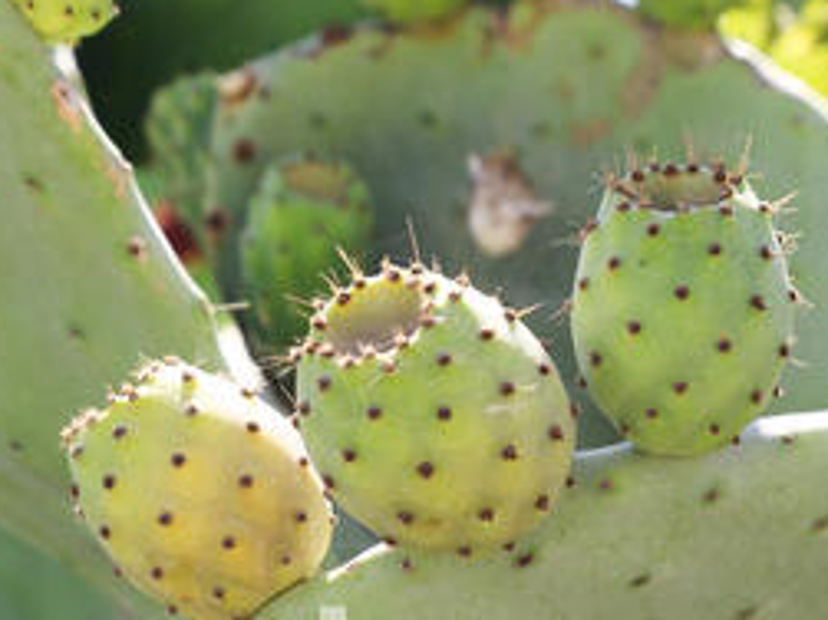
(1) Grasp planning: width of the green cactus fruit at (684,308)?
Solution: The green cactus fruit at (684,308): about 5.2 cm.
